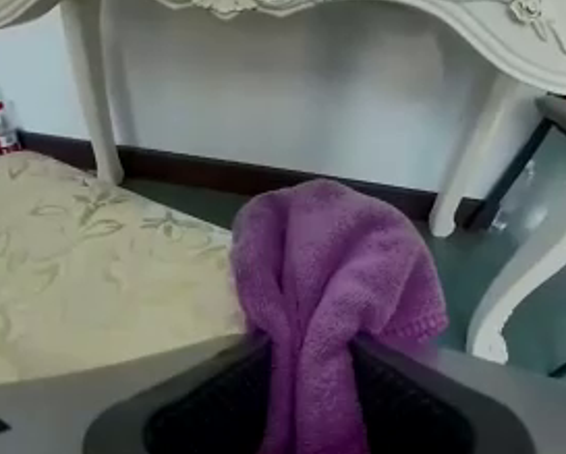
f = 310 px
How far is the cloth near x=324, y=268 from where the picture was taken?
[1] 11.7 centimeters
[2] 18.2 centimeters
1
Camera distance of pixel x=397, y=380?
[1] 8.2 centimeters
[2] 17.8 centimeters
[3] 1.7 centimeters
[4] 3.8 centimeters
1
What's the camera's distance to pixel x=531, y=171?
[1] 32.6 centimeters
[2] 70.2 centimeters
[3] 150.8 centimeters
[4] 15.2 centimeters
2
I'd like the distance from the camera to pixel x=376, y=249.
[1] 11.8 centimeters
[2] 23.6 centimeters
1
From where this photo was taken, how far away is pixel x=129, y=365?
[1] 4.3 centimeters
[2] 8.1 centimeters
2
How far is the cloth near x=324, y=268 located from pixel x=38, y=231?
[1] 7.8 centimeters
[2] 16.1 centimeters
2
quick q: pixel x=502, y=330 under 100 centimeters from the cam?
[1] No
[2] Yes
2
